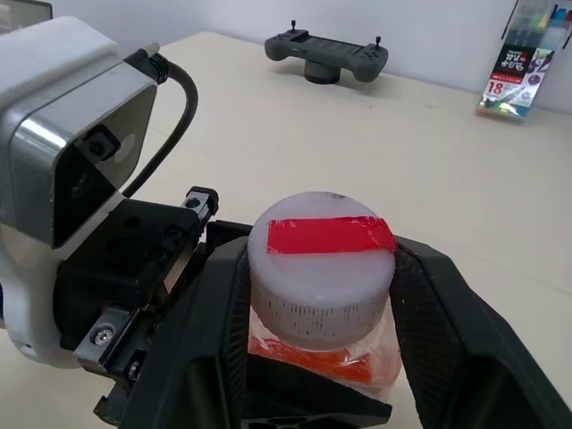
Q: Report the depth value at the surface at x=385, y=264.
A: 87 mm
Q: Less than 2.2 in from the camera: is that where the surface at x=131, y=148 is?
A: No
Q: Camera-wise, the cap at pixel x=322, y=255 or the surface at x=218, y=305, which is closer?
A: The surface at x=218, y=305
